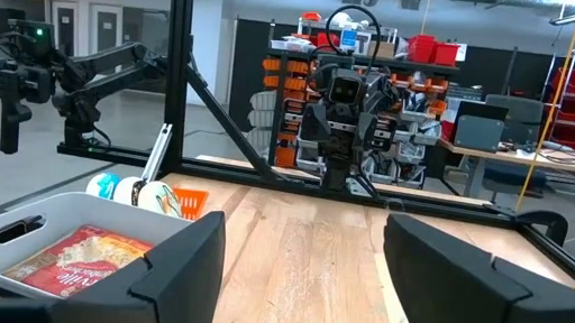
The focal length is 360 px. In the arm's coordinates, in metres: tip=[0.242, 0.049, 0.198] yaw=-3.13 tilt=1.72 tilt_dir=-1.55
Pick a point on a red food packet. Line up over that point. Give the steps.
Red food packet: pixel (75, 257)
Spot straight below the gripper: below the picture
Offset right in the picture ≈ -0.186 m
Offset up in the picture ≈ 0.233 m
Picture right, in the arm's axes = (cos(yaw), sin(yaw)) = (cos(-3.13), sin(-3.13)) = (-1.000, -0.012)
Picture up, in the arm's axes = (-sin(yaw), cos(yaw)) = (0.012, -1.000)
Move = offset right × picture right + offset up × picture up = -0.186 × (-1.000, -0.012) + 0.233 × (0.012, -1.000) = (0.189, -0.231) m
New position = tip + move = (0.242, 0.049) + (0.189, -0.231) = (0.431, -0.182) m
Distance to move = √(0.189² + (-0.231)²) = 0.298 m
Already lined up (within 0.02 m)? 0.298 ≥ 0.02, so no
